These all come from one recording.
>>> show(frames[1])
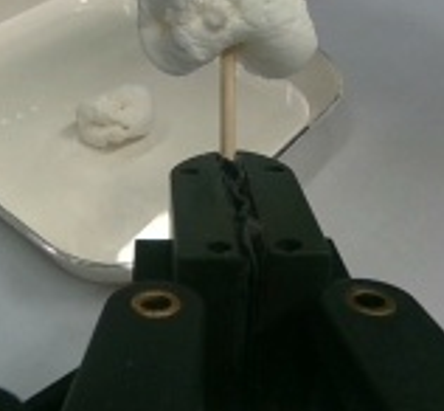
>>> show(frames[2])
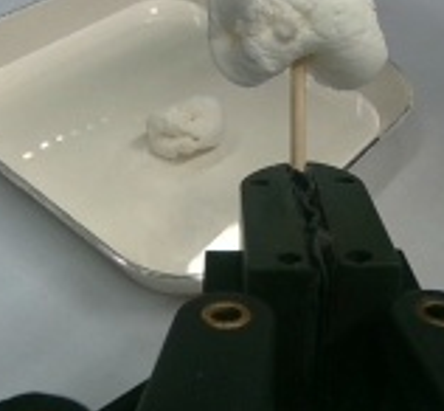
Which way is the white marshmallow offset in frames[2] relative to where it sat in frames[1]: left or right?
Right.
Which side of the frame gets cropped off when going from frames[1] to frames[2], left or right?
Right.
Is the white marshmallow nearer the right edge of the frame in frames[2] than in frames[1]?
Yes.
